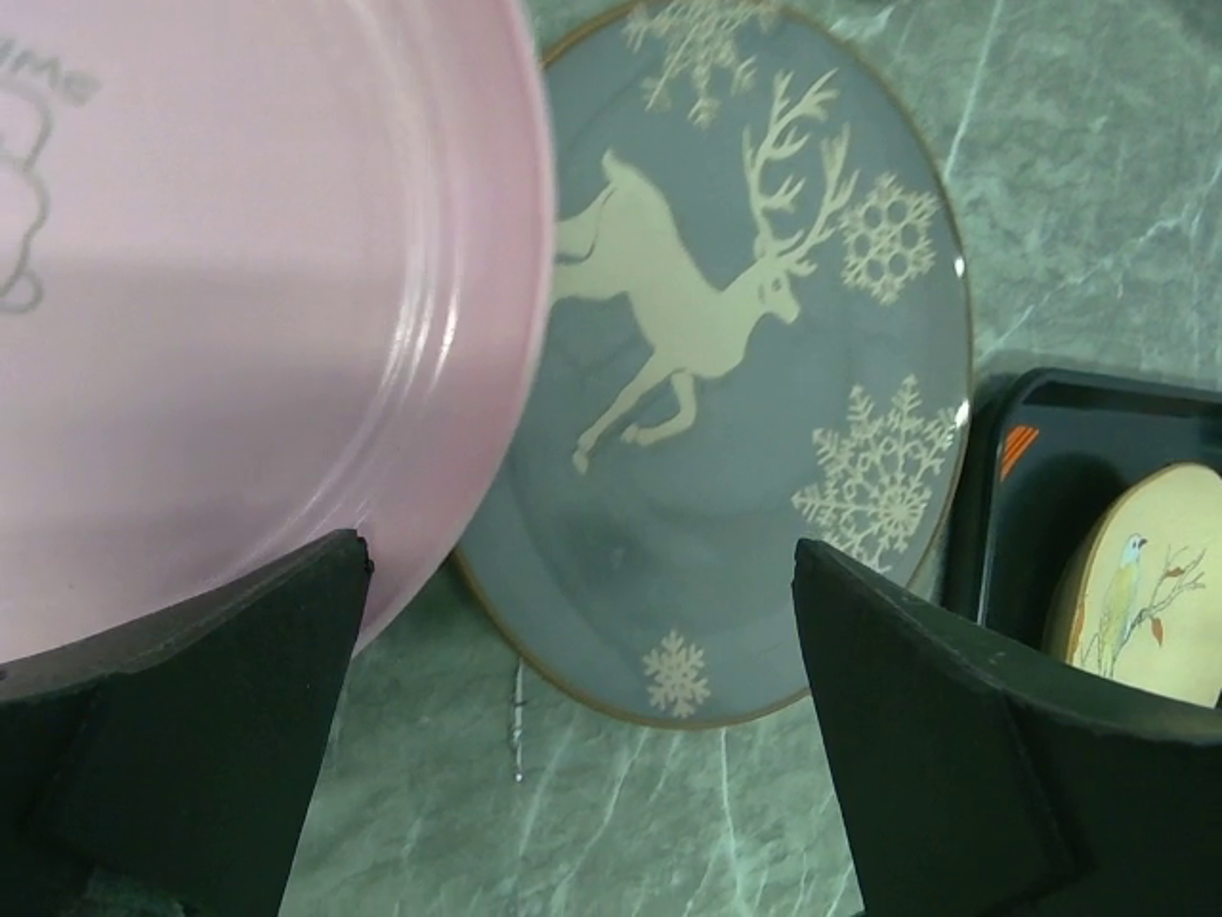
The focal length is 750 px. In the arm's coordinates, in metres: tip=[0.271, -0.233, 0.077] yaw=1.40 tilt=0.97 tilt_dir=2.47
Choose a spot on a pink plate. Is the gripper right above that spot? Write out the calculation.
Pink plate: pixel (277, 209)
Where the gripper would land: (480, 522)
Error right in the image ≈ -0.049 m
Error up in the image ≈ 0.067 m
Image right, in the arm's axes = (cos(yaw), sin(yaw)) = (cos(1.40), sin(1.40)) = (0.170, 0.985)
Image up, in the arm's axes = (-sin(yaw), cos(yaw)) = (-0.985, 0.170)
Move = error right × image right + error up × image up = -0.049 × (0.170, 0.985) + 0.067 × (-0.985, 0.170) = (-0.074, -0.037) m
New position = tip + move = (0.271, -0.233) + (-0.074, -0.037) = (0.197, -0.270) m
Distance to move = √((-0.074)² + (-0.037)²) = 0.083 m
Lined up (within 0.02 m)? 0.083 ≥ 0.02, so no
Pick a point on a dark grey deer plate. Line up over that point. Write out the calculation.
Dark grey deer plate: pixel (753, 383)
Where the gripper would land: (480, 522)
Error right in the image ≈ 0.097 m
Error up in the image ≈ 0.037 m
Image right, in the arm's axes = (cos(yaw), sin(yaw)) = (cos(1.40), sin(1.40)) = (0.170, 0.985)
Image up, in the arm's axes = (-sin(yaw), cos(yaw)) = (-0.985, 0.170)
Move = error right × image right + error up × image up = 0.097 × (0.170, 0.985) + 0.037 × (-0.985, 0.170) = (-0.020, 0.102) m
New position = tip + move = (0.271, -0.233) + (-0.020, 0.102) = (0.251, -0.131) m
Distance to move = √((-0.020)² + 0.102²) = 0.104 m
Lined up to begin with (within 0.02 m)? 0.104 ≥ 0.02, so no
